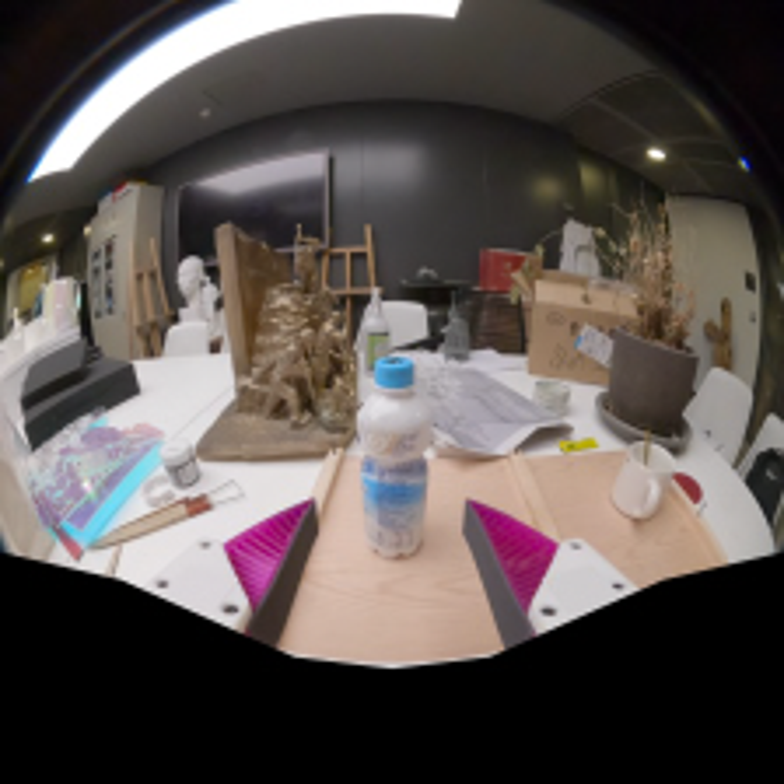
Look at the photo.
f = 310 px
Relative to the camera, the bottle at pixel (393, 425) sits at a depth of 23.1 cm.
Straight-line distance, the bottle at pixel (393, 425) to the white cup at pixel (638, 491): 34.0 cm.
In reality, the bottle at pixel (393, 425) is 4.7 cm wide.
